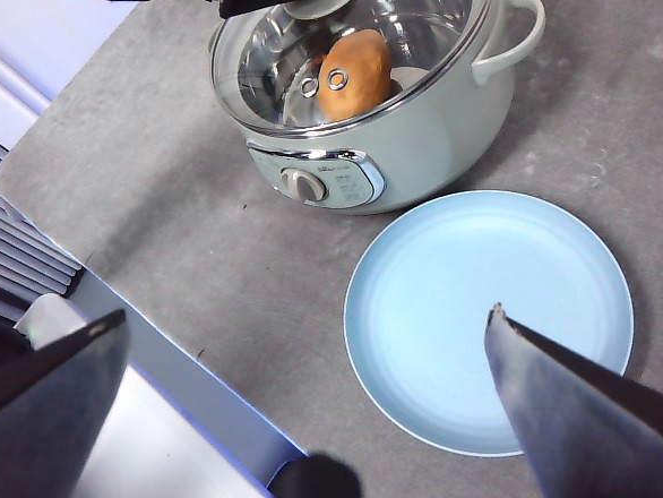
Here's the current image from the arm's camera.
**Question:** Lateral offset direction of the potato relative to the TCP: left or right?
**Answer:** right

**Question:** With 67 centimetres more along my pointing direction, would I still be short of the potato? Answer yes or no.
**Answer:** no

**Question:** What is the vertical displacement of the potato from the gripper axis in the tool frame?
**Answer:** up: 3.7 centimetres

